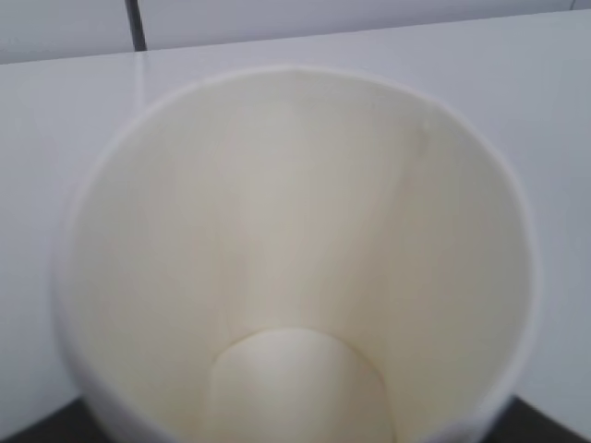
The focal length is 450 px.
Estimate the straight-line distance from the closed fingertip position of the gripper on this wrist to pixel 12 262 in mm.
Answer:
108

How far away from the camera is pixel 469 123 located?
0.244 metres

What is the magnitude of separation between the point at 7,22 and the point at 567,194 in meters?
0.330

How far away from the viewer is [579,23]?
1.247 feet

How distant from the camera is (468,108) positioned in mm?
258

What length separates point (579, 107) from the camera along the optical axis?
0.856ft

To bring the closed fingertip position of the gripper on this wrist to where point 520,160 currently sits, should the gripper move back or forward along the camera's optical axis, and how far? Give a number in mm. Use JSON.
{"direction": "forward", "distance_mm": 97}

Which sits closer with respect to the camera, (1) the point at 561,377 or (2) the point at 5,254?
(1) the point at 561,377

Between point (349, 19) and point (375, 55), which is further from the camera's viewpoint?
point (349, 19)

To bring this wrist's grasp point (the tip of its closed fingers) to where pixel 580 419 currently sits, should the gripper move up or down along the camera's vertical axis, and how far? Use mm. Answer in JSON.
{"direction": "down", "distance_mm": 25}

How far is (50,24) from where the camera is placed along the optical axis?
29.6cm

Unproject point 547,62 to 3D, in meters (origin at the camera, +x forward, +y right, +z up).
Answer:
(0.312, 0.171, 0.098)

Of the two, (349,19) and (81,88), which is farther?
(349,19)

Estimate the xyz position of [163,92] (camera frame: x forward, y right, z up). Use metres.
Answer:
(0.264, -0.076, 0.066)

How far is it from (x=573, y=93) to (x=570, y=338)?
193mm

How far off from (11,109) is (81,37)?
87mm

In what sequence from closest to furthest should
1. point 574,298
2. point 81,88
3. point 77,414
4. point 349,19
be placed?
1. point 77,414
2. point 574,298
3. point 81,88
4. point 349,19

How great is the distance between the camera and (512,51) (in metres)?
0.327

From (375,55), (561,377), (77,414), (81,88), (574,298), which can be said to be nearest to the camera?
(77,414)

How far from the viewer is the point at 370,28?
1.219ft

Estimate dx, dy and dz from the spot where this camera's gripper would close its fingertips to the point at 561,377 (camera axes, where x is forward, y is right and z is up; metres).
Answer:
(0.009, 0.073, -0.017)

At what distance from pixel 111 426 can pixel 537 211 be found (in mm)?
177

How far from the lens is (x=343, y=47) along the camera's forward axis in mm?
326

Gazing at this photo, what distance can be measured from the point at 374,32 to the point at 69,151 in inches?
9.51

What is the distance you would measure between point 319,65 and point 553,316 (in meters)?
0.212

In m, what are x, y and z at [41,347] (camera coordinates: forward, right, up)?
(0.134, -0.074, -0.041)

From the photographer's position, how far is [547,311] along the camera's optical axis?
0.148 metres
